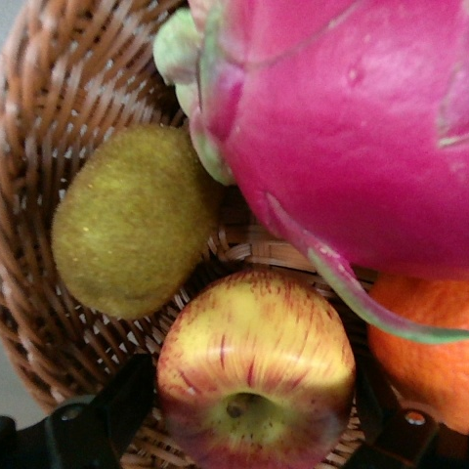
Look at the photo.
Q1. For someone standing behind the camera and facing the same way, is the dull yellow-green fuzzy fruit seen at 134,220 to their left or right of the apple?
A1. left

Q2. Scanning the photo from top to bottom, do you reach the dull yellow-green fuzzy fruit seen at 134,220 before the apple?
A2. yes

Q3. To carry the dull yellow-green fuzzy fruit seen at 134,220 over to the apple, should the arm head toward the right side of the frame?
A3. yes

